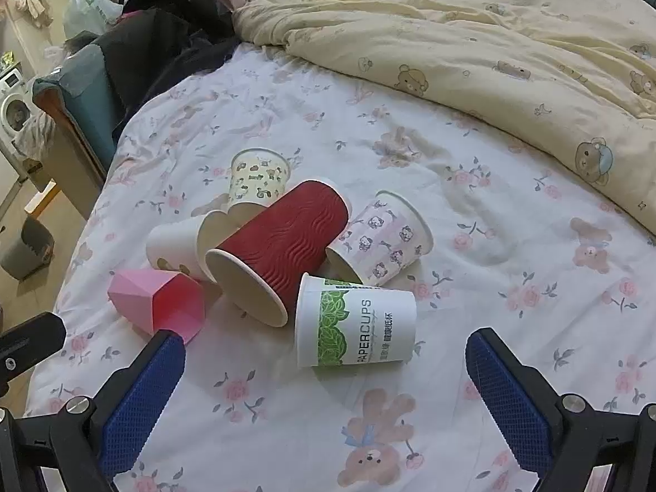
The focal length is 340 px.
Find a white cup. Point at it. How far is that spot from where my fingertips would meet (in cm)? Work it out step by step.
Where the fingertips would meet: at (327, 329), depth: about 12.9 cm
White cup: at (389, 234), depth: about 26.9 cm
Ahead = object depth - fingertip depth = 26.9 - 12.9 = 14.0 cm
Right of the fingertips: about 5.0 cm
Down from the fingertips: about -3.7 cm
Distance = sqrt(ahead^2 + right^2 + down^2) = sqrt(14.0^2 + 5.0^2 + (-3.7)^2) = 15.3 cm
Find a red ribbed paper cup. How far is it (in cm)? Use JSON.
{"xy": [259, 267], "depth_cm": 24.8}
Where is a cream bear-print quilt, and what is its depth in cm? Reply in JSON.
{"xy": [271, 473], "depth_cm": 20.6}
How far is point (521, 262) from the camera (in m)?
0.28
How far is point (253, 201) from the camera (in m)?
0.33
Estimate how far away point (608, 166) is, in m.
0.27
